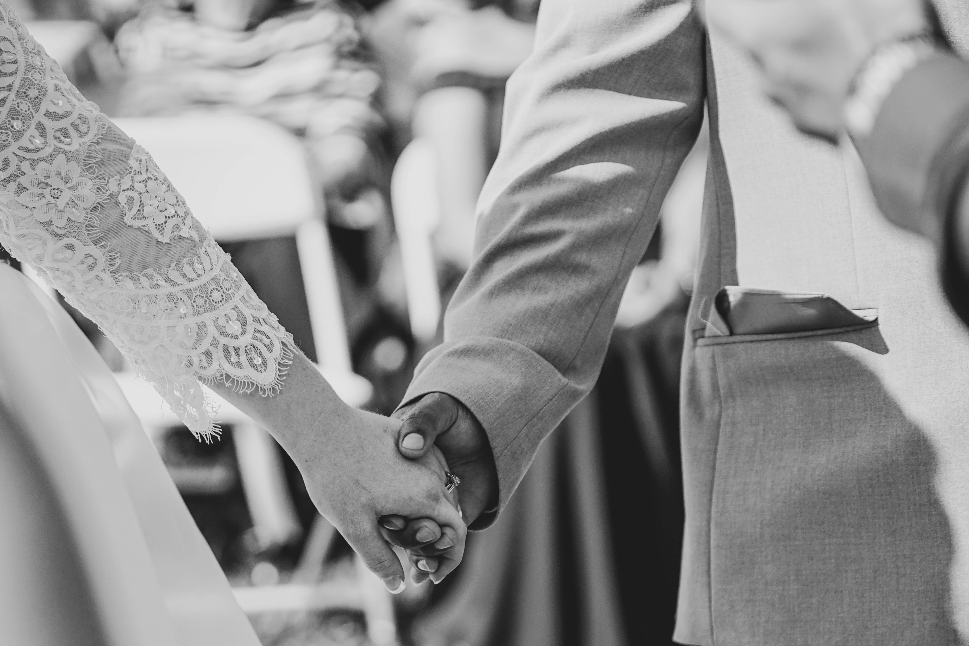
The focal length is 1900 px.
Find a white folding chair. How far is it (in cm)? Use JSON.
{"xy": [248, 209], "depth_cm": 274.2}
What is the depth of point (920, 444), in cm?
121.7
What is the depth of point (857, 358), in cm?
122.6
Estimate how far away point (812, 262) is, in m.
1.234
